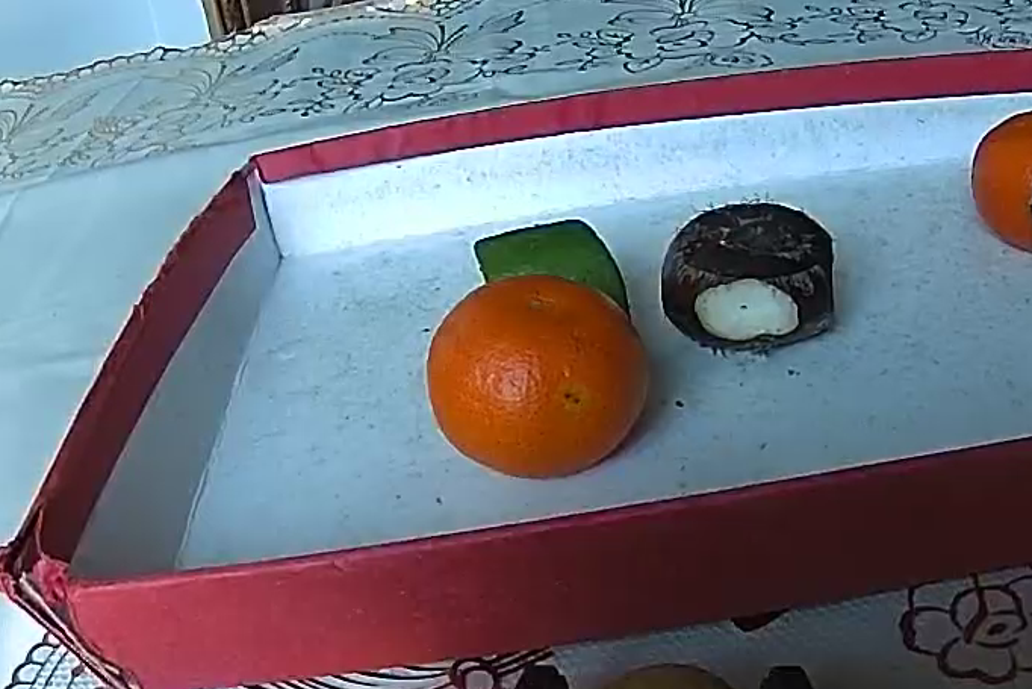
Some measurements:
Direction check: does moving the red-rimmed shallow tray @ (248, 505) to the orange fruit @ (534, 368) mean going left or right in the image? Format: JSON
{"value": "right"}
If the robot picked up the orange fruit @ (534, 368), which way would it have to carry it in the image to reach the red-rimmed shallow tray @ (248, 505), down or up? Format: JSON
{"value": "down"}
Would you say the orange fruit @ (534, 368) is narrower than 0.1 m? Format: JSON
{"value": true}
